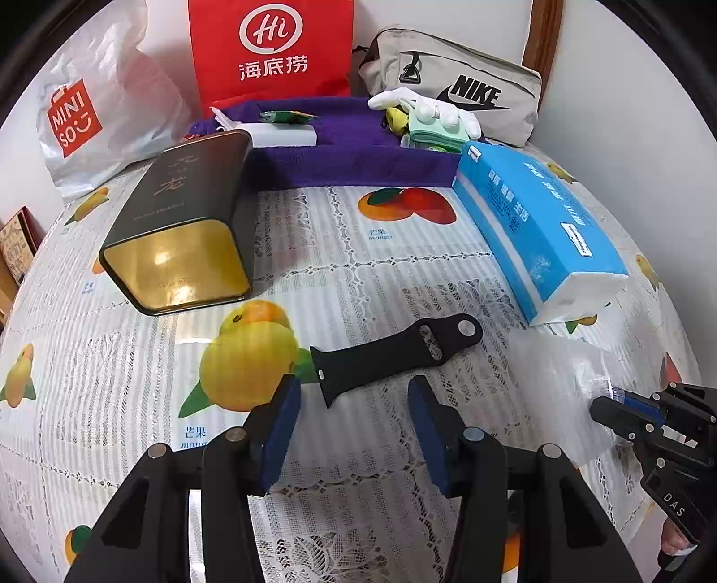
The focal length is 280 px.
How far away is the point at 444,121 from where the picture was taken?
0.230 meters

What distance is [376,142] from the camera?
279 millimetres

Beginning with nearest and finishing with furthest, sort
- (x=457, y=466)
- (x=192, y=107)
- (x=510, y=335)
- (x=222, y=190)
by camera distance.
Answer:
1. (x=457, y=466)
2. (x=222, y=190)
3. (x=510, y=335)
4. (x=192, y=107)

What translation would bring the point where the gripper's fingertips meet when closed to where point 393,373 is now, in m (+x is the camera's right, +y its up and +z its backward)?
(0.020, 0.004, -0.002)

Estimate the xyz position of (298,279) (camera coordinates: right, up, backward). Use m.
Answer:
(-0.034, 0.020, -0.164)

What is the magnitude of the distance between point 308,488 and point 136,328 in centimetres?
14.1

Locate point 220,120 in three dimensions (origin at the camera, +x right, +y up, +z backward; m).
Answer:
(-0.166, 0.238, -0.251)

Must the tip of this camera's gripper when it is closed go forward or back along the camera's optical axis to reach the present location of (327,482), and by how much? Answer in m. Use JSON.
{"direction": "back", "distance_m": 0.029}

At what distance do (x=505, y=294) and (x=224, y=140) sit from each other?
22.3 centimetres

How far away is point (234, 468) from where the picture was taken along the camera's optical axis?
0.056 m

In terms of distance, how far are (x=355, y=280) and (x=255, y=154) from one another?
0.441 ft

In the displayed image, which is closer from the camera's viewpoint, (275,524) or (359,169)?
(275,524)

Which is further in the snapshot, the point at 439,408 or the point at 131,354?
the point at 131,354

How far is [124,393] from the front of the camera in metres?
0.111

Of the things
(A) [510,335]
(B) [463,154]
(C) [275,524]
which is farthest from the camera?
(B) [463,154]

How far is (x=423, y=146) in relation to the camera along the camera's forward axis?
24.1 centimetres

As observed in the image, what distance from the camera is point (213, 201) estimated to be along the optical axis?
0.108 meters

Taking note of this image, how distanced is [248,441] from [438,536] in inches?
3.73

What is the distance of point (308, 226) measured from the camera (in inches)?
7.55

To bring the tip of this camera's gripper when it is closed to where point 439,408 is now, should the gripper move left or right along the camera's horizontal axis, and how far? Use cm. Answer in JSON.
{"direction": "right", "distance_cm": 3.2}

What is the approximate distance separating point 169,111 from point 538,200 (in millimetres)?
439

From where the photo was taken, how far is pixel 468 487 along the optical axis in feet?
0.202

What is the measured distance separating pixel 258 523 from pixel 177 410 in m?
0.068

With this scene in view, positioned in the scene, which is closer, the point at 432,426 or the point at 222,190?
the point at 432,426

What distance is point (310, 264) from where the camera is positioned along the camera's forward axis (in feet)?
0.559

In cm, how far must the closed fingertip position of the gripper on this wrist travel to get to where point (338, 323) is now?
3.5

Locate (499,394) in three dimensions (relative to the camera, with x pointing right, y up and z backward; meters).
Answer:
(0.078, -0.045, -0.128)
